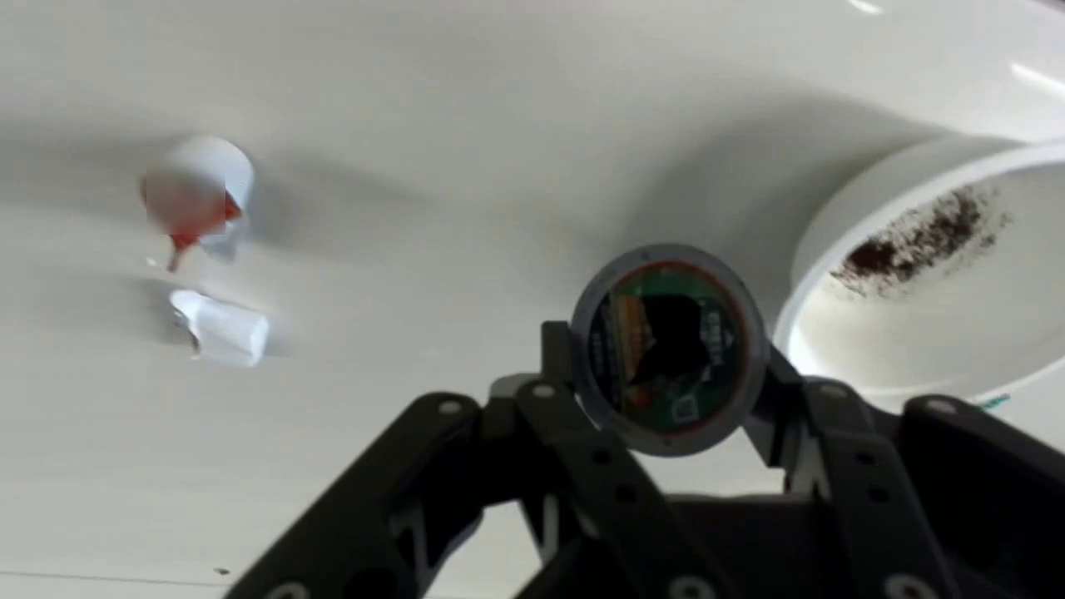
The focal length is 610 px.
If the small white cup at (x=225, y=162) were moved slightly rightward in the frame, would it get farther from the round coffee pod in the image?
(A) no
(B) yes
A
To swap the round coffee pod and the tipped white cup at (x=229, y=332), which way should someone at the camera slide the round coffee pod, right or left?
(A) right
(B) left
B
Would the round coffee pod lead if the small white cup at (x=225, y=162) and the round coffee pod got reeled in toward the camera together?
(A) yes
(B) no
A
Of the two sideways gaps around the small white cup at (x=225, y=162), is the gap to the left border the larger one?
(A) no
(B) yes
A
